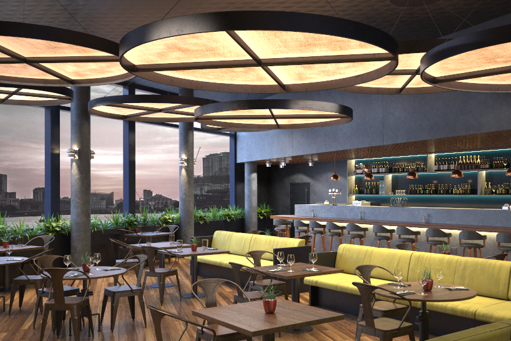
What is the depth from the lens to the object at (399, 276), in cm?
565.8
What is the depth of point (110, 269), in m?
7.062
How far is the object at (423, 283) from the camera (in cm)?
530.7
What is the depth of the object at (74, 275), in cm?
657.1
